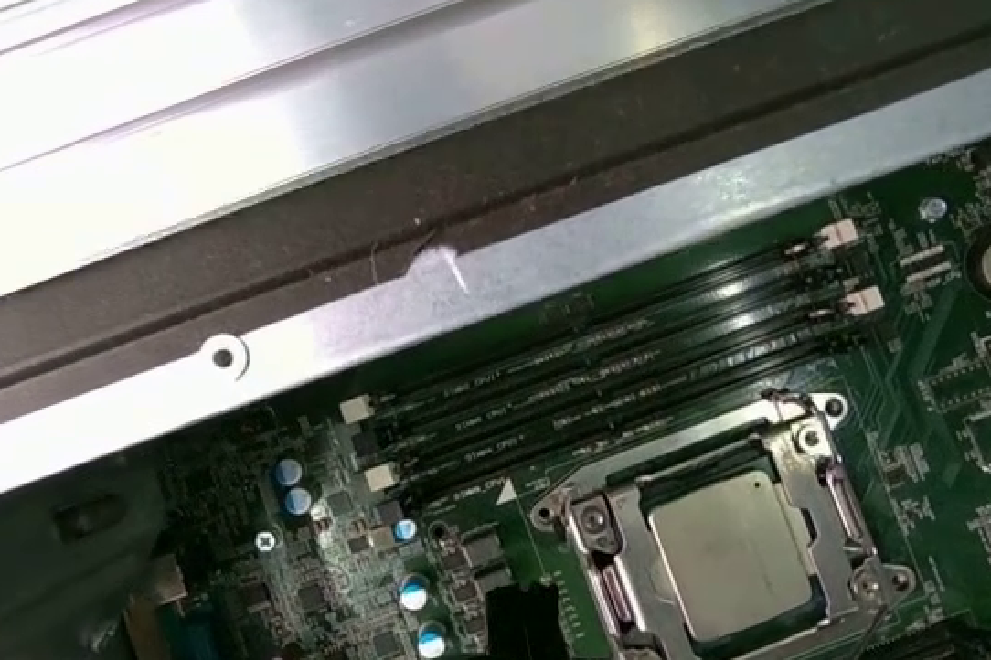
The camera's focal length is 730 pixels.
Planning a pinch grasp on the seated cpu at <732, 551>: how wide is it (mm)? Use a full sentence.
The real width of the seated cpu at <732, 551> is roughly 37mm.
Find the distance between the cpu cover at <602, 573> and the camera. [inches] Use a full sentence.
The cpu cover at <602, 573> is at a depth of 8.4in.
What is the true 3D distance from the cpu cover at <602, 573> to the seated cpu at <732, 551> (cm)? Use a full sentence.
The cpu cover at <602, 573> and the seated cpu at <732, 551> sit about 3.8cm from each other.
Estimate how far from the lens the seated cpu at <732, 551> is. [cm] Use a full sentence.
The distance from the camera to the seated cpu at <732, 551> is 21.0cm.
